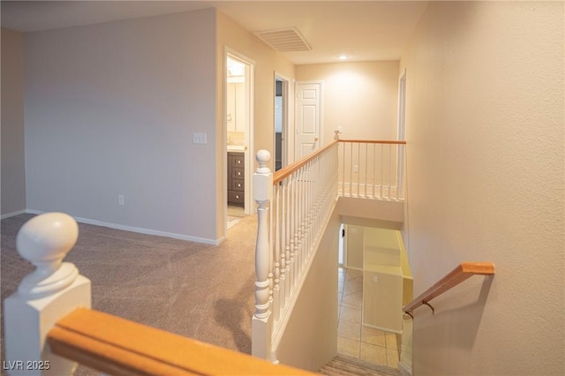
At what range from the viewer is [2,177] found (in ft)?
14.2

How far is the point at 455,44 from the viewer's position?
88.6 inches

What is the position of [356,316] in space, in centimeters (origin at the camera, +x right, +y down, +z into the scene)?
(156, 272, 693)

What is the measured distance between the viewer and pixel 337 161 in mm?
5184

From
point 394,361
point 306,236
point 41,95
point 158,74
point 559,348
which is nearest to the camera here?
point 559,348

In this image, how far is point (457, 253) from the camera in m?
2.11

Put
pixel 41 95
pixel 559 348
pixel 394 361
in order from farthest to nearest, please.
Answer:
pixel 394 361, pixel 41 95, pixel 559 348

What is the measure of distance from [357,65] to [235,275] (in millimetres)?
4722

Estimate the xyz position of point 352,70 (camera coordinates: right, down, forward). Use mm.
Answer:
(1298, -2180, 6047)

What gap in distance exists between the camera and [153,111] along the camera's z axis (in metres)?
3.71

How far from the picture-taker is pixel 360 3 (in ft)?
10.5

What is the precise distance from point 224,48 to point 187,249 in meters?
2.17

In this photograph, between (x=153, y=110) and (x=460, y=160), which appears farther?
(x=153, y=110)

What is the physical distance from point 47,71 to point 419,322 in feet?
17.6

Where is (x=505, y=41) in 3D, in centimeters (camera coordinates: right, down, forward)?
(100, -66, 147)

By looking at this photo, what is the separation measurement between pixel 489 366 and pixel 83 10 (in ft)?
14.7

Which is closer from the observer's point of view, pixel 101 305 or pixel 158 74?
pixel 101 305

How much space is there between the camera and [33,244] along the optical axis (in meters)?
0.53

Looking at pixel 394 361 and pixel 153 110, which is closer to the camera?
pixel 153 110

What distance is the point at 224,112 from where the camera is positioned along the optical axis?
3.57 metres

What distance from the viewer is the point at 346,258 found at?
8.61 meters

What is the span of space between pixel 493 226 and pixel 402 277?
236 inches

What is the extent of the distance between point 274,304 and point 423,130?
2.45 meters
